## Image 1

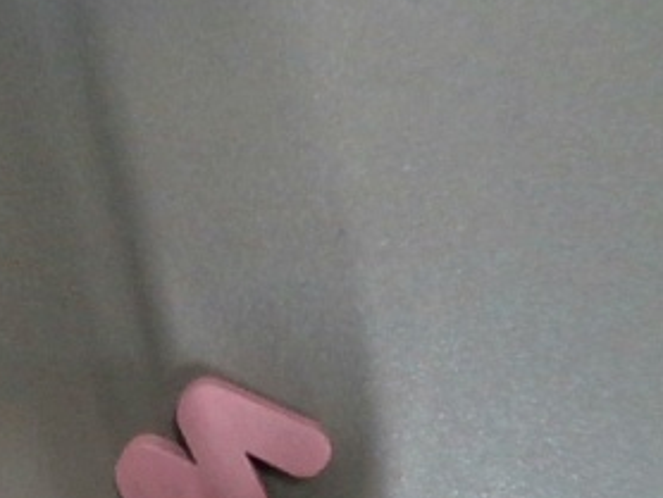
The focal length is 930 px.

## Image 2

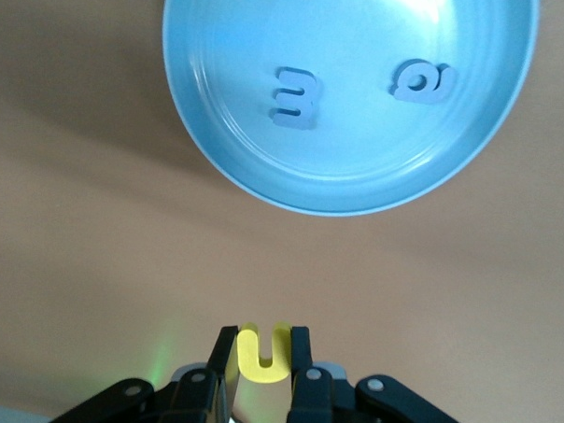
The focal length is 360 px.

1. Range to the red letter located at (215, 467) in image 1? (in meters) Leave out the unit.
0.146
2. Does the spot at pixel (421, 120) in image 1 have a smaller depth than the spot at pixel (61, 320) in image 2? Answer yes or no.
Yes
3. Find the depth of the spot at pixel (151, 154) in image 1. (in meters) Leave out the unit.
0.151
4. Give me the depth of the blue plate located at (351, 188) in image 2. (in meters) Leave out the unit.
0.257
